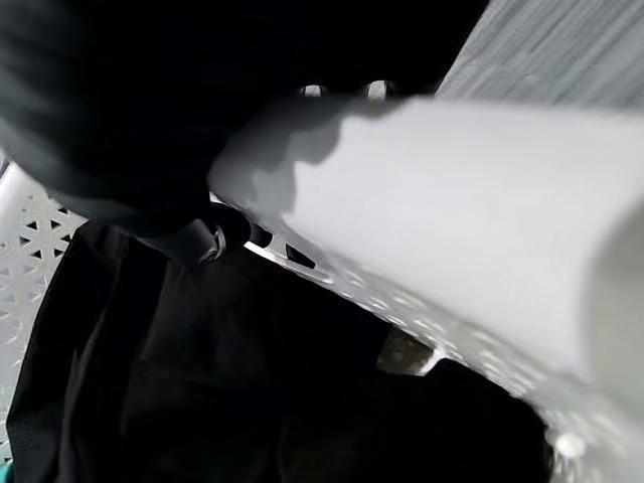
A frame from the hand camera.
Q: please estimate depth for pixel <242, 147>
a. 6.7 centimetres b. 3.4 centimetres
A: a
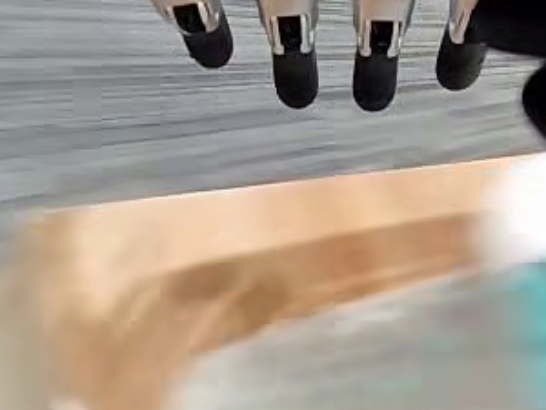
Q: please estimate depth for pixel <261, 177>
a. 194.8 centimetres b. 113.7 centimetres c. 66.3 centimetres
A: c
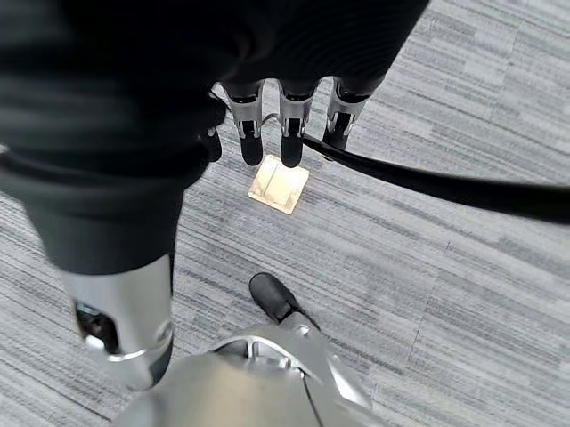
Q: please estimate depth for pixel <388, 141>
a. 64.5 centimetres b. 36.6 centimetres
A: a
